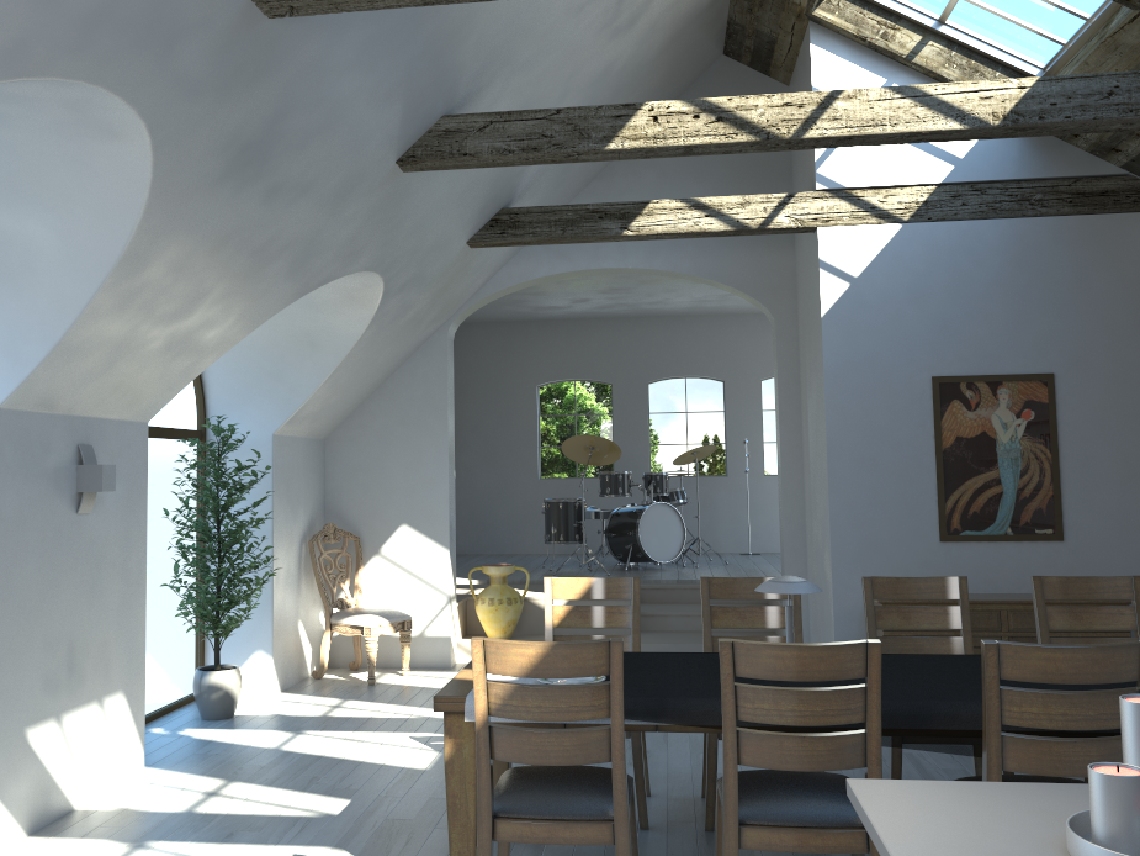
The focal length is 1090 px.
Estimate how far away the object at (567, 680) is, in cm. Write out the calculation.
Opposite edges: (538, 683), (607, 679)
Actual span ~ 25.4 cm
Apparent span = sqrt((607 - 538)**2 + (683 - 679)**2) = 69 px
Depth = focal length * actual span / apparent span = 1090 * 25.4 / 69 = 401.2 cm
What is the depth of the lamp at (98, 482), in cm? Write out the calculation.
Opposite edges: (86, 443), (85, 514)
Actual span ~ 33.3 cm
Apparent span = sqrt((86 - 85)**2 + (514 - 443)**2) = 71 px
Depth = focal length * actual span / apparent span = 1090 * 33.3 / 71 = 511.2 cm
